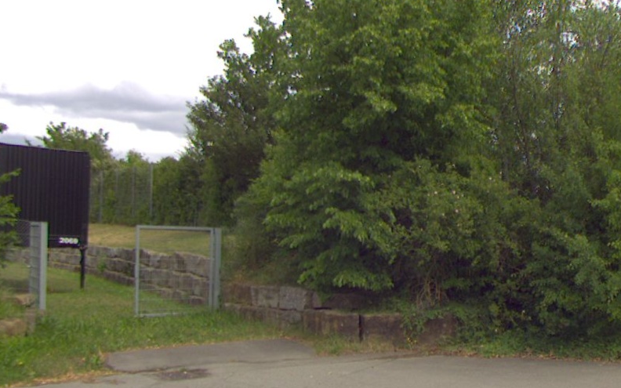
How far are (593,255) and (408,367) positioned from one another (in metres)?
3.53

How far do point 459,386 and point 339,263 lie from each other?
15.7 ft

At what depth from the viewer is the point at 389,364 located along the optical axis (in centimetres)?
1160

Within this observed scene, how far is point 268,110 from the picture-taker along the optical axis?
15115 millimetres

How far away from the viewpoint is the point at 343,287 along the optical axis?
14.3m

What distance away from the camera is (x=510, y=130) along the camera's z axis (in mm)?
20666

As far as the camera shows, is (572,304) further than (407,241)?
No

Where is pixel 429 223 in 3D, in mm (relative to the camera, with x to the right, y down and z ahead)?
(2098, 500, 13546)

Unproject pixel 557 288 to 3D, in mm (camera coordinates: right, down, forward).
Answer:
(4342, 1583, 13282)

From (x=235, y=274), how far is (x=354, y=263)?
13.2ft

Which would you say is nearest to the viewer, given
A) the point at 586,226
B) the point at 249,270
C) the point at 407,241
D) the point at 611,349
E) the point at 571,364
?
the point at 571,364

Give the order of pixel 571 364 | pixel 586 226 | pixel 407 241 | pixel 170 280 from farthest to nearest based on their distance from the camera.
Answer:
1. pixel 170 280
2. pixel 407 241
3. pixel 586 226
4. pixel 571 364

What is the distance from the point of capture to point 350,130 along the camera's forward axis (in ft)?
51.0

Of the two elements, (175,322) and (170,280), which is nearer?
(175,322)

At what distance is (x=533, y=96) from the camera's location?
18.2 meters

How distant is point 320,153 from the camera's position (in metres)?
15.0

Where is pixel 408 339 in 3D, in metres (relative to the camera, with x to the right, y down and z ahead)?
(1.75, 2.49, 13.57)

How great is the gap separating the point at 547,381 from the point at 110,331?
7709mm

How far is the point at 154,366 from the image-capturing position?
37.7ft

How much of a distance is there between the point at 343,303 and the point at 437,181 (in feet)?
9.01

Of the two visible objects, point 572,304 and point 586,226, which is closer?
point 572,304

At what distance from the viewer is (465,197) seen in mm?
13564

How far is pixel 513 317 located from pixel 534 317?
0.88 meters
